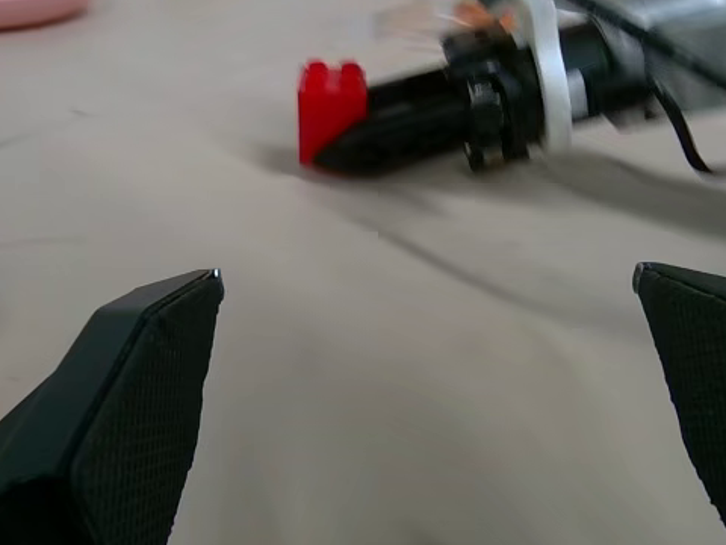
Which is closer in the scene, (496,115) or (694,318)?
(694,318)

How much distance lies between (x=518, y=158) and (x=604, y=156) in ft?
0.17

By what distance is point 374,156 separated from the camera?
27.8 cm

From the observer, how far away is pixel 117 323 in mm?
77

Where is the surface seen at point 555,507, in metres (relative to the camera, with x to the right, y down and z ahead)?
(0.047, 0.058, 0.146)

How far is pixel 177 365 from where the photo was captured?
83 mm

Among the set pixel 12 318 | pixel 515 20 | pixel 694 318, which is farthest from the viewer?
pixel 515 20

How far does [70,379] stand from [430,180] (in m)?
0.24

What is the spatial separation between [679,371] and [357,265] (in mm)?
149

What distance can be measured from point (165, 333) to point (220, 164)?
0.23 meters

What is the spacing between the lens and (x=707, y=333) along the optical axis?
8.1 centimetres

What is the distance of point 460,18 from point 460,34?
0.825 ft

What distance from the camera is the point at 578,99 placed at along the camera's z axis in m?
0.26

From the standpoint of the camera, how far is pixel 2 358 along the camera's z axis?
17.9 cm

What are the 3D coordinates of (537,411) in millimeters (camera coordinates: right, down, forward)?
(51, 40, 174)

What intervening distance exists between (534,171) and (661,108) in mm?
66

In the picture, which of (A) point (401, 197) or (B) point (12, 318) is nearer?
(B) point (12, 318)

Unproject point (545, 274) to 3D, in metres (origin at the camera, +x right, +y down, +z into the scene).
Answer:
(0.071, 0.001, 0.231)

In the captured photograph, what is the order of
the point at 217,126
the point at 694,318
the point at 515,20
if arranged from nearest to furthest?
the point at 694,318 < the point at 515,20 < the point at 217,126

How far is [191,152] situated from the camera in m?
0.30

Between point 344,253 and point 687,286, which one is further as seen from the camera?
point 344,253

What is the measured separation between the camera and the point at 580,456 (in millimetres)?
160

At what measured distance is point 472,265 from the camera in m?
0.23
